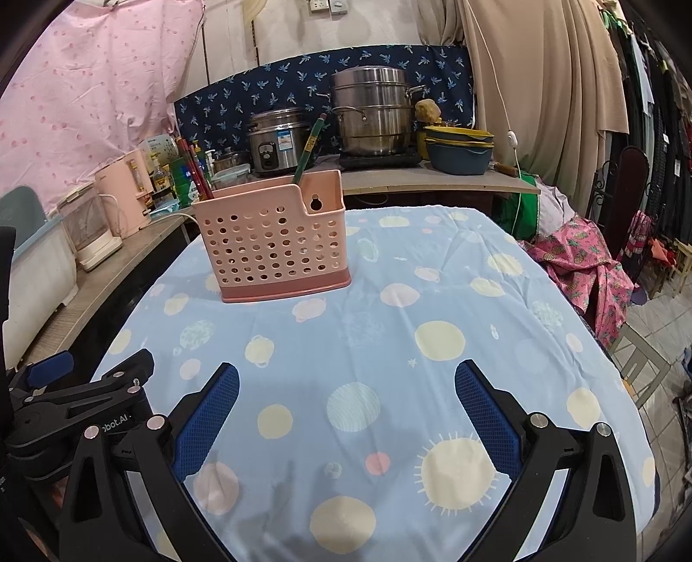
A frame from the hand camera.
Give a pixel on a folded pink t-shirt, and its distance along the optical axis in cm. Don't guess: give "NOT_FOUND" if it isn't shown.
NOT_FOUND
Where in the image do you see the green-handled utensil, and how far from the camera (in cm)? Don't guess: give "NOT_FOUND" if it isn't shown.
(309, 147), 25.1 cm
